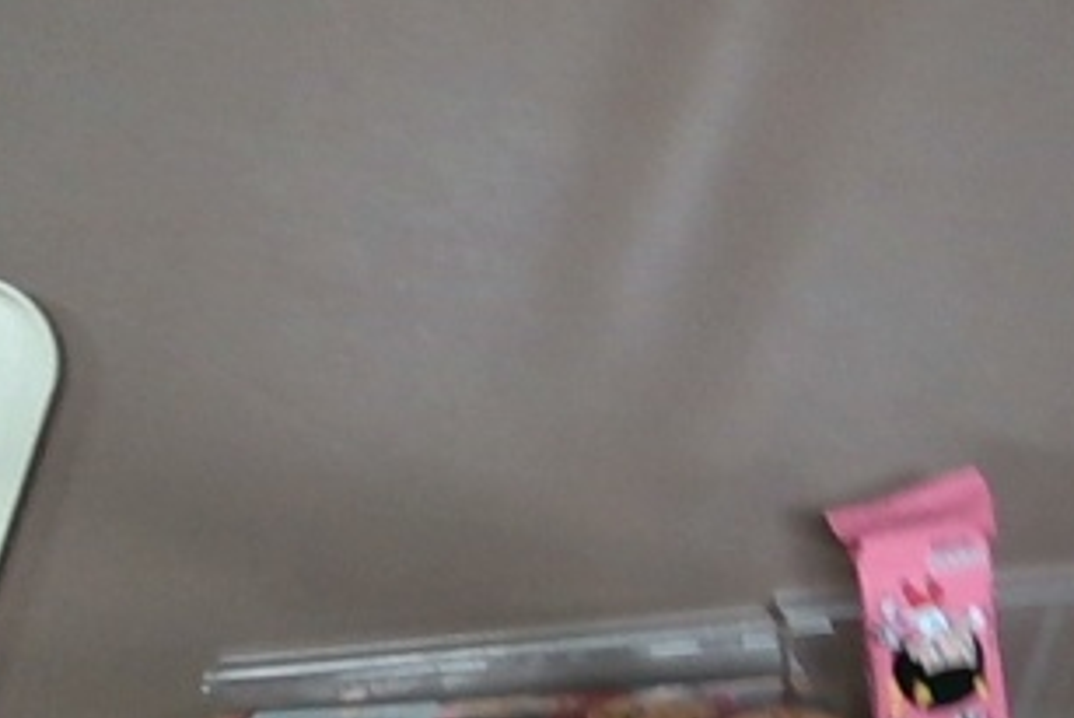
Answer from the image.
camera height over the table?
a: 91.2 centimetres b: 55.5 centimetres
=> b
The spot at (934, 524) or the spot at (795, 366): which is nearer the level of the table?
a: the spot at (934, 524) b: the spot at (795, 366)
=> b
